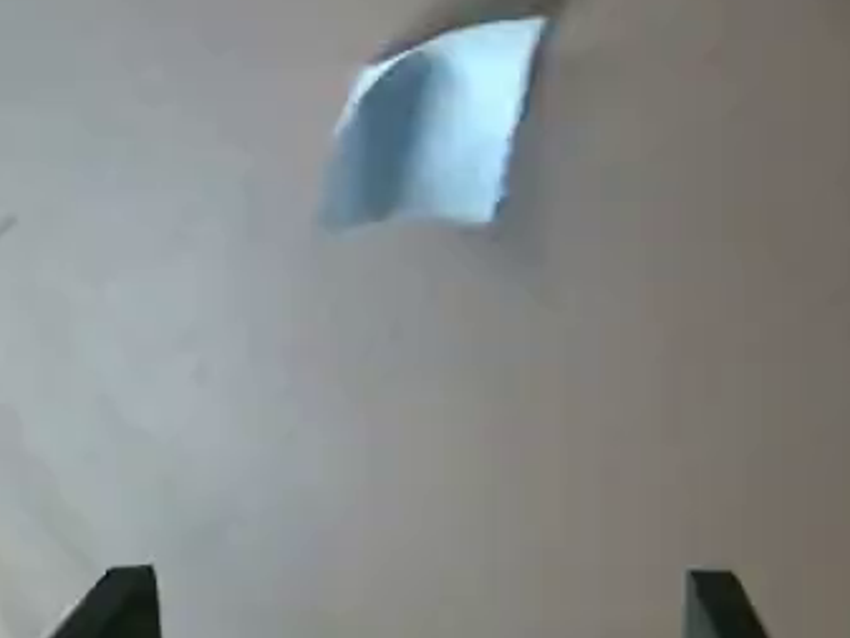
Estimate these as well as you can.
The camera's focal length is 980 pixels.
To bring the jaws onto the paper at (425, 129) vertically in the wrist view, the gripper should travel 73mm up.
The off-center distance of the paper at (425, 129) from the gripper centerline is 9mm left.
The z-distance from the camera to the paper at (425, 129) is 283mm.
